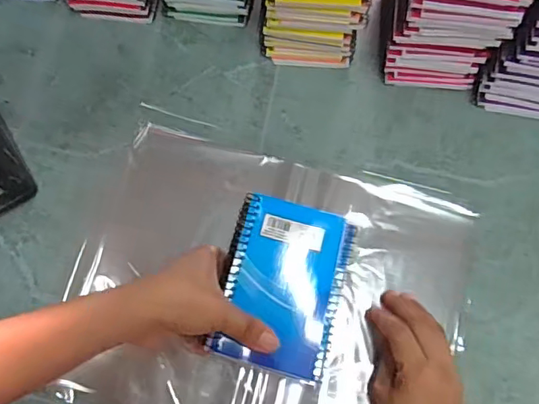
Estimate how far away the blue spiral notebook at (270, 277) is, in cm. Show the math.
Endpoints: (301, 204), (261, 369)
Actual span ≈ 13.5 cm
Span in pixels = sqrt((301 - 261)^2 + (369 - 204)^2) = 170 px
Focal length ≈ 520 px
Depth = focal length * actual span / span in pixels = 520 * 13.5 / 170 = 41.3 cm
